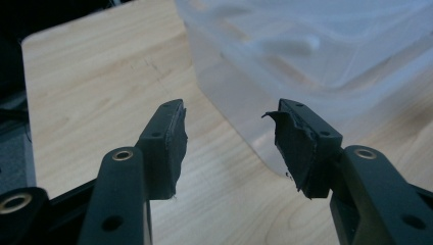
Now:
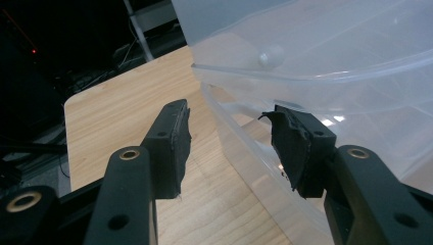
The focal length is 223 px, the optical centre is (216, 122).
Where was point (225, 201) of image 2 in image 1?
[199, 128]
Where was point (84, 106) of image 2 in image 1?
[46, 45]
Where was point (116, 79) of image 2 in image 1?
[84, 20]
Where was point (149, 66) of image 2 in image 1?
[122, 9]
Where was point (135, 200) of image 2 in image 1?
on the gripper
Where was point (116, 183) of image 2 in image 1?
on the gripper
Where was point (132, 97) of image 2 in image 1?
[102, 37]
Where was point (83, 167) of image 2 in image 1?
[44, 102]
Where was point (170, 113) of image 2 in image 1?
on the gripper
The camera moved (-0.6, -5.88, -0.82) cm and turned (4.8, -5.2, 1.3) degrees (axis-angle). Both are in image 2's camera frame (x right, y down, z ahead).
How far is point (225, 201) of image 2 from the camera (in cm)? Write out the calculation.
Match in image 1: (199, 128)
Lens distortion: small
With the camera's turn undone = (199, 128) rotated by (-4.8, 5.2, -1.3) degrees = (220, 147)
Parallax in y = 147 - 201 = -54 px
Pixels from centre = 147 - 122 = 25 px
Depth = (focal length * move down - pixels from centre * move ahead) / parallax = (223 * (-5.88) - 25 * (-0.82)) / (-54) = (-1311.24 - (-20.5)) / (-54) = -1290.74 / (-54) = 23.9 cm
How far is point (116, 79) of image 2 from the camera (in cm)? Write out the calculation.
Match in image 1: (84, 20)
Lens distortion: small
With the camera's turn undone = (84, 20) rotated by (-4.8, 5.2, -1.3) degrees = (112, 48)
Parallax in y = 48 - 79 = -31 px
Pixels from centre = 48 - 122 = -74 px
Depth = (focal length * move down - pixels from centre * move ahead) / parallax = (223 * (-5.88) - (-74) * (-0.82)) / (-31) = (-1311.24 - 60.68) / (-31) = -1371.92 / (-31) = 44.3 cm
